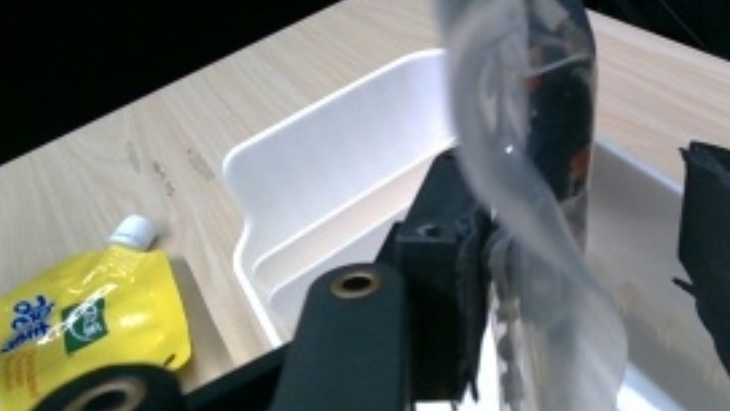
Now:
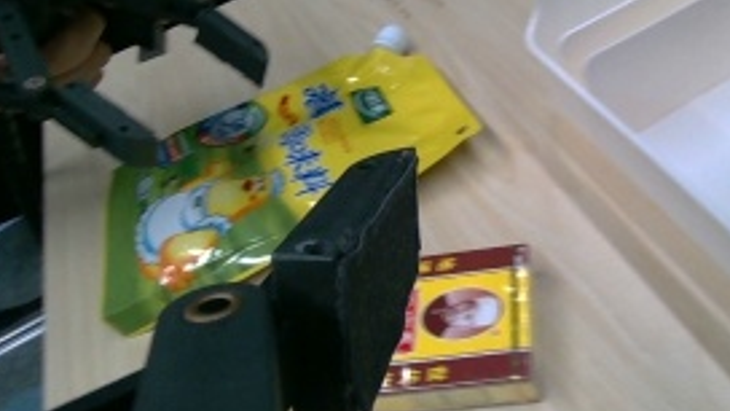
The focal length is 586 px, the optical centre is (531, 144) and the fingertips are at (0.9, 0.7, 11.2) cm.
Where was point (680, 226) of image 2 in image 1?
out of view
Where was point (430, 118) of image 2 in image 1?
[145, 339]
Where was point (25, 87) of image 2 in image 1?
out of view
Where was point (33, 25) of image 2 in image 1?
out of view
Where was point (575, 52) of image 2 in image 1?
[274, 275]
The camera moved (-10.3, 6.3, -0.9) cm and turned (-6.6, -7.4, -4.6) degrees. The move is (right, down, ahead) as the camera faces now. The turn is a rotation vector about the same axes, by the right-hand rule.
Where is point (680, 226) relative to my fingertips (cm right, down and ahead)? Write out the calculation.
In image 1: out of view, so can't triangulate
Depth: about 25.8 cm
Right of the camera = (x - centre x) * depth / focal length = (680 - 531) * 25.8 / 586 = 6.6 cm
Down from the camera = (y - centre y) * depth / focal length = (226 - 144) * 25.8 / 586 = 3.6 cm
From the fingertips = (right, down, depth) - fingertips = (6.6, 3.6, 25.8) - (0.9, 0.7, 11.2) = (5.7, 2.9, 14.6) cm
Is that point where the fingertips would close? no
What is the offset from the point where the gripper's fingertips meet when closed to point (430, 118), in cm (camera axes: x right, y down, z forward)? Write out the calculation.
In image 1: (145, 339)
Lens distortion: small
Corrected for the turn = (145, 339) rotated by (6.6, 7.4, 4.6) degrees = (244, 230)
Shift in x = 244 - 430 = -186 px
Pixels from centre = 244 - 531 = -287 px
Depth = (focal length * move right - pixels from centre * move ahead) / shift = (586 * (-10.3) - (-287) * (-0.9)) / (-186) = (-6035.8 - 258.3) / (-186) = -6294.1 / (-186) = 33.8 cm
Right of the camera = (x - centre x) * depth / focal length = (430 - 531) * 33.8 / 586 = -5.8 cm
Down from the camera = (y - centre y) * depth / focal length = (118 - 144) * 33.8 / 586 = -1.5 cm
From the fingertips = (right, down, depth) - fingertips = (-5.8, -1.5, 33.8) - (0.9, 0.7, 11.2) = (-6.7, -2.2, 22.6) cm
Is that point where the fingertips would close? no
